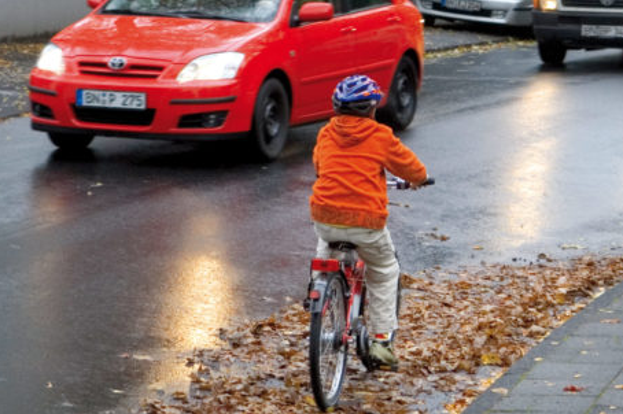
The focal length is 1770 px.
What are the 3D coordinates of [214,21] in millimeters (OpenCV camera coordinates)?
(-768, -1476, 14042)

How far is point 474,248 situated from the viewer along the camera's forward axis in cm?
1088

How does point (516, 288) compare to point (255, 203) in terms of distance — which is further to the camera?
point (255, 203)

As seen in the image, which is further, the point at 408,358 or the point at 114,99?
the point at 114,99

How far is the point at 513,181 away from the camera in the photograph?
13.2 metres

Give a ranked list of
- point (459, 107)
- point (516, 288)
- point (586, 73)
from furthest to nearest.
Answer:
point (586, 73) → point (459, 107) → point (516, 288)

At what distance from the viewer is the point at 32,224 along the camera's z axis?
11.1m

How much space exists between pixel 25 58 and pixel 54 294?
471 inches

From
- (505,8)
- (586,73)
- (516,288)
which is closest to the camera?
(516,288)

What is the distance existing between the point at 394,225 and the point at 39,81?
3.41 m

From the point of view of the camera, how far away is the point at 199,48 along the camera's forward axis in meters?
13.4

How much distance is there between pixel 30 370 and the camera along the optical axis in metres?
7.79

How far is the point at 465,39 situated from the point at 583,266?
15.2 metres

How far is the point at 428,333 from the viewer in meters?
8.85

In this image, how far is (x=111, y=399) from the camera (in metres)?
7.41

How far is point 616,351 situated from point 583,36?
43.5 feet

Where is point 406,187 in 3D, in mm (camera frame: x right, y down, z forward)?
(421, -88, 7838)

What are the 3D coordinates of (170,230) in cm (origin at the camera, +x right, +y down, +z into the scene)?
(-88, 15, 1107)

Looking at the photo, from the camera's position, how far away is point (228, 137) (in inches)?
527

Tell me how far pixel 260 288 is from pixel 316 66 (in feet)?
16.9

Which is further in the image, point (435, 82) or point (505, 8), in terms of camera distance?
point (505, 8)

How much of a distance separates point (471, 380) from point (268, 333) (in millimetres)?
1139

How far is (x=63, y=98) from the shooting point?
13.3 m
